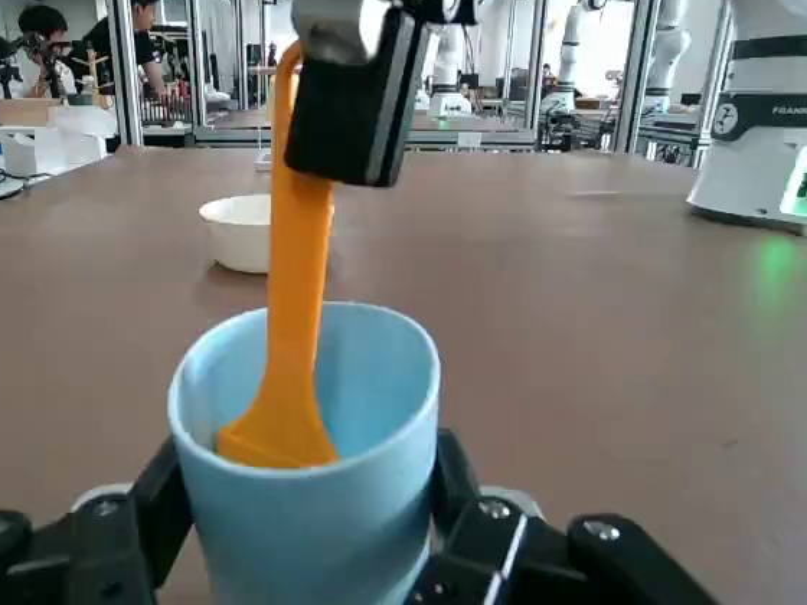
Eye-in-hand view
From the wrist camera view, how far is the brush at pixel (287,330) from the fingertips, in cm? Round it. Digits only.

5

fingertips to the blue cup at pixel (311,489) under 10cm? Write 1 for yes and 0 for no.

1

